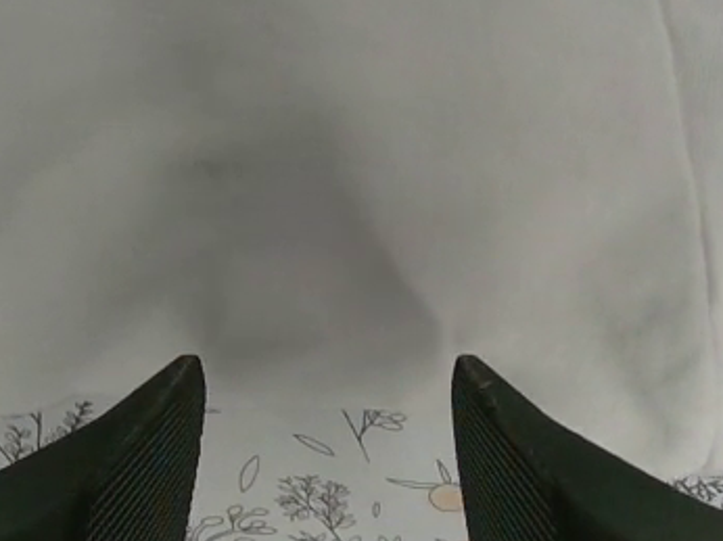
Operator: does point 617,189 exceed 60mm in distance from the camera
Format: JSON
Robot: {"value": true}
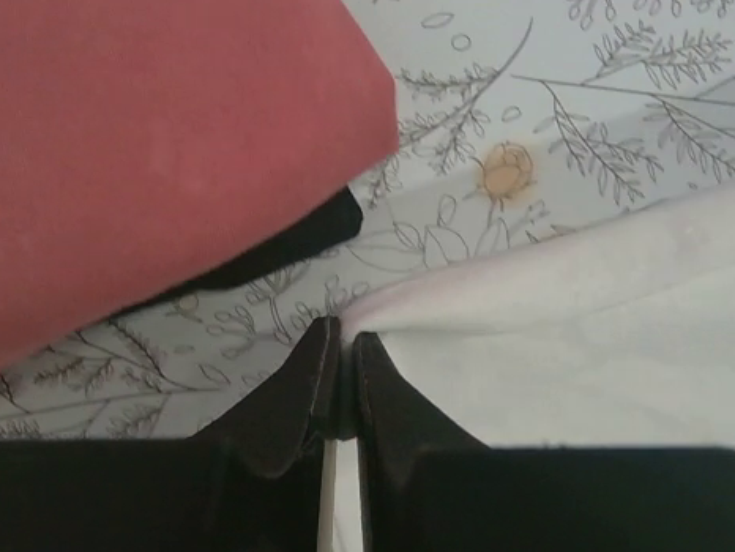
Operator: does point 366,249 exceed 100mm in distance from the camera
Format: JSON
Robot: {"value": true}
